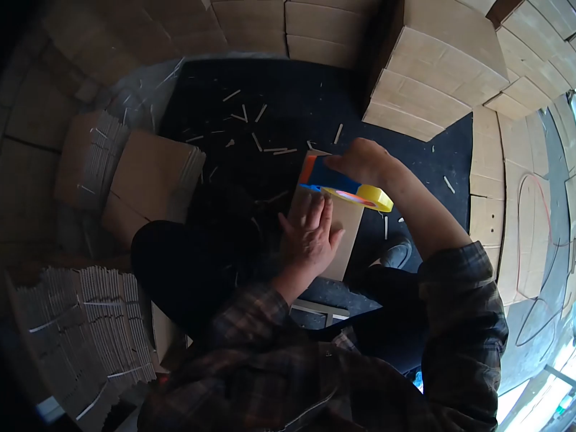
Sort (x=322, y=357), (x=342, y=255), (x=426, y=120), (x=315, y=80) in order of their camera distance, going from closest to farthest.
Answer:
(x=322, y=357) < (x=342, y=255) < (x=426, y=120) < (x=315, y=80)

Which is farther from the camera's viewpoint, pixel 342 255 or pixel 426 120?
pixel 426 120

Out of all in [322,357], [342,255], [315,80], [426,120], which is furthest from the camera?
[315,80]

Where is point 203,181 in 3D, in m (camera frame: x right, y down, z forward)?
(-0.293, -0.115, 0.723)

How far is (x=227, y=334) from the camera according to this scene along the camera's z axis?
0.941ft

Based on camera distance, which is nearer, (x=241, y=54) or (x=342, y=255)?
(x=342, y=255)

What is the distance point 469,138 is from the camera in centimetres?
60.2

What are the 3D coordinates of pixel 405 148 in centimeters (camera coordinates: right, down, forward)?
(38.6, -22.5, 64.5)

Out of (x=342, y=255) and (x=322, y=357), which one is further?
(x=342, y=255)

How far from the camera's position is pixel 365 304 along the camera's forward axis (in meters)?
0.673

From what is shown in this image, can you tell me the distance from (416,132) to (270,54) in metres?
0.606

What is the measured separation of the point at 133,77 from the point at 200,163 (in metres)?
0.764

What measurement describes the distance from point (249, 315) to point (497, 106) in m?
1.187

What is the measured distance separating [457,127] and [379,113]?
1.189 ft

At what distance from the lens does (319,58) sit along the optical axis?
64.3 centimetres

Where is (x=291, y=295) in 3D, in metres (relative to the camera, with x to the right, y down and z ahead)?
(0.004, 0.140, 0.378)

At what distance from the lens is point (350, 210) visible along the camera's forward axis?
43.4 cm

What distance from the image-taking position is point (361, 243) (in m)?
0.666

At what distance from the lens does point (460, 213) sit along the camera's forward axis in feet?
2.061

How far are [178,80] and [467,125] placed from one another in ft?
3.871

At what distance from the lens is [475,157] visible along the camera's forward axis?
0.620 metres

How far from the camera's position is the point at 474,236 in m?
0.624

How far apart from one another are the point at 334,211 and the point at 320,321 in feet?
1.429
